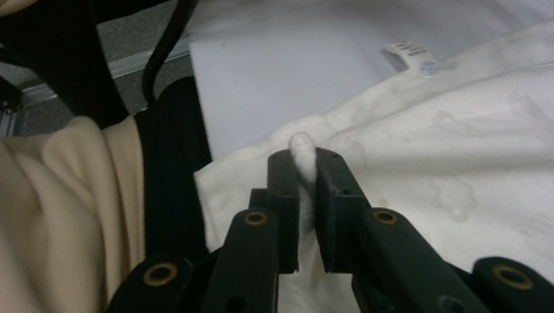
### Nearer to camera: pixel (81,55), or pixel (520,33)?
pixel (520,33)

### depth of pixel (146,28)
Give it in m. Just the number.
1.243

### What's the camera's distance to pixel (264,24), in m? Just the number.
0.204

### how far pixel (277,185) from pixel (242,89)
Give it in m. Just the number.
0.113

